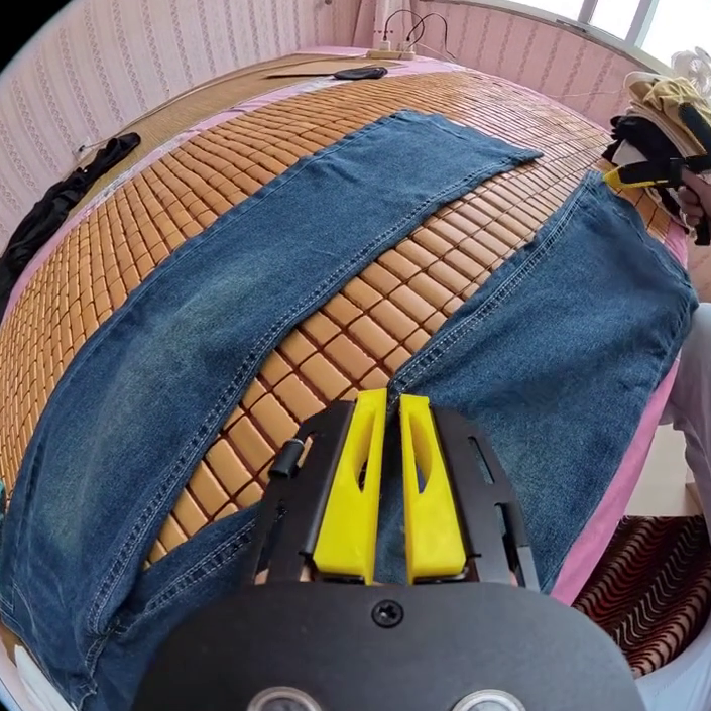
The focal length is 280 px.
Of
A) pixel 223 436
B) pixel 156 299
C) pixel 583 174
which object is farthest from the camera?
pixel 583 174

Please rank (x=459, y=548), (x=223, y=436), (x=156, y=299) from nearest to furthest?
1. (x=459, y=548)
2. (x=223, y=436)
3. (x=156, y=299)

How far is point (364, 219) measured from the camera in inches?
13.24

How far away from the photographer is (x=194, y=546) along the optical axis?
0.18 m

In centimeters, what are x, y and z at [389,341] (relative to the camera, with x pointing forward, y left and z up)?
(25.7, -3.1, 1.3)

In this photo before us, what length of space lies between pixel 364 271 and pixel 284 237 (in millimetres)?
116

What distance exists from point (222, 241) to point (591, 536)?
0.52 meters

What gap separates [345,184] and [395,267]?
18.8 centimetres

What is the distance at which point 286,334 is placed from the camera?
0.874 ft

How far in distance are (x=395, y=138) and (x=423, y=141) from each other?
0.161 feet

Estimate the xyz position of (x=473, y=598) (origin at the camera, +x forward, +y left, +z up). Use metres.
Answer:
(0.040, -0.022, -0.048)

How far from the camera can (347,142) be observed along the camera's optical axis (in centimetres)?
43.1

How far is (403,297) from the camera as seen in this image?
28.0 centimetres

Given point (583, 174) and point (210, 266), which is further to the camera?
point (583, 174)

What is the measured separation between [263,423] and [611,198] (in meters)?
0.69

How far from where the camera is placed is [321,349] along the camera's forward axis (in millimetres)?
259

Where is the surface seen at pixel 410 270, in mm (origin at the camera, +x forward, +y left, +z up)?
(296, -57, 92)

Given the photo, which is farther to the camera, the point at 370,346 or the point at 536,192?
the point at 536,192

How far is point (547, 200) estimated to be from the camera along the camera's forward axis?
0.36m

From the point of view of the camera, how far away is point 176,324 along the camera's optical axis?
275 mm

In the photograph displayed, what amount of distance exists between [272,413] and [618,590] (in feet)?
1.98

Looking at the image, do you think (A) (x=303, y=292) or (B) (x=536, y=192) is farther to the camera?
(B) (x=536, y=192)

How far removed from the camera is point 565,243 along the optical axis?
0.31 meters
